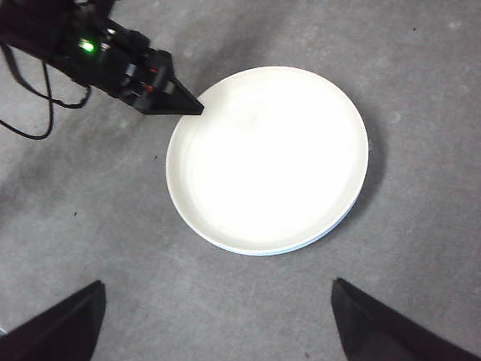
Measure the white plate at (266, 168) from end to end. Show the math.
True size ≈ 21.2 cm
Endpoints: (203, 236), (333, 85)
Size in pixels = sqrt((333 - 203)^2 + (236 - 85)^2) = 199 px
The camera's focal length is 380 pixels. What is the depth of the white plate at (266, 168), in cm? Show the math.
Distance from the camera = focal length * true size / size in pixels = 380 * 21.2 / 199 = 40.5 cm
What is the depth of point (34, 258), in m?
0.46
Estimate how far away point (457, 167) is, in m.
0.36
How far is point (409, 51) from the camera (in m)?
0.44
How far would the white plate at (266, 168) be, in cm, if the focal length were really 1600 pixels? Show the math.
Distance from the camera = focal length * true size / size in pixels = 1600 * 21.2 / 199 = 170.5 cm
